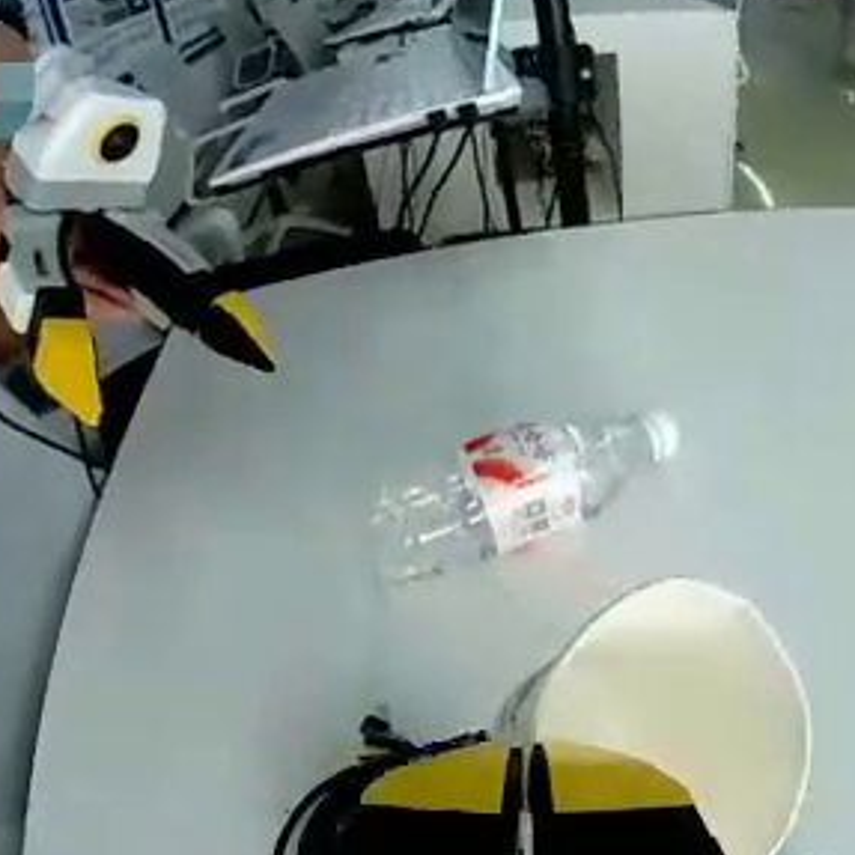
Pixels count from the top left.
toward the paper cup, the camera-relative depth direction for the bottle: closer
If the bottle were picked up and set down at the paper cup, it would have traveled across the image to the right.
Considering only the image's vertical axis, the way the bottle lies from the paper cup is up.
